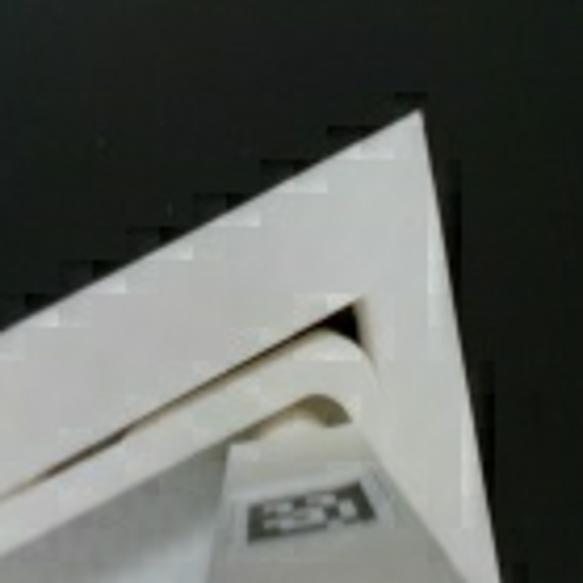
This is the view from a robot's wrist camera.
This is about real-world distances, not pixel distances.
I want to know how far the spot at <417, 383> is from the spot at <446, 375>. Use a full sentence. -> Going straight from the spot at <417, 383> to the spot at <446, 375> covers 0.7 centimetres.
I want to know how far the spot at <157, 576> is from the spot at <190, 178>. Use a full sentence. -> Going straight from the spot at <157, 576> to the spot at <190, 178> covers 6.3 centimetres.
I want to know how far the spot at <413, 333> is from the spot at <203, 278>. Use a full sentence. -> Going straight from the spot at <413, 333> to the spot at <203, 278> covers 5.1 centimetres.
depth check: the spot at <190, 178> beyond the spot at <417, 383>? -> Yes.
